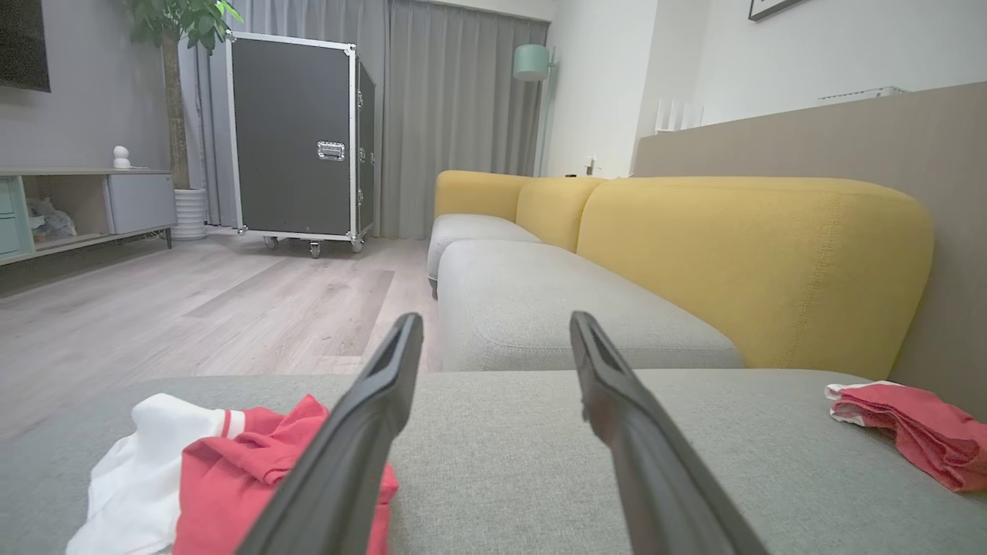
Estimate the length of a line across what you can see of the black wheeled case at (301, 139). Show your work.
Real size ≈ 116.2 cm
Endpoints: (301, 38), (301, 239)
Size in pixels = 239 - 38 = 201 px
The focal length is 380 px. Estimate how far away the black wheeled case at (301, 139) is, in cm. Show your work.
Depth = focal length × real size / size in pixels = 380 × 116.2 / 201 = 219.7 cm
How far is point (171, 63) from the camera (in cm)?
237.4
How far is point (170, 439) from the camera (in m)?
0.253
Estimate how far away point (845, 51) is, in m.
1.126
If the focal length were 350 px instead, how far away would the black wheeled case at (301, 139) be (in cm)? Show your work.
Depth = focal length × real size / size in pixels = 350 × 116.2 / 201 = 202.3 cm
